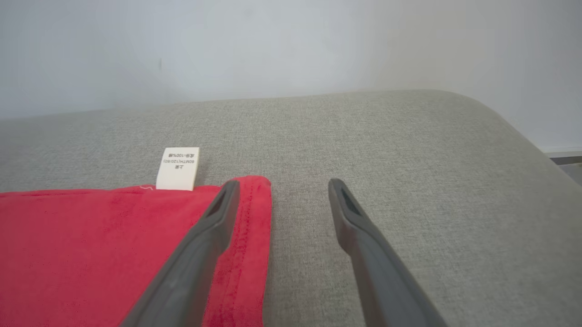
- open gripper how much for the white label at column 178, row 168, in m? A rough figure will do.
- Around 0.03 metres, I'd say.
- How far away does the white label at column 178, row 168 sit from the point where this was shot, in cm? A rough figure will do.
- About 16 centimetres from the camera.
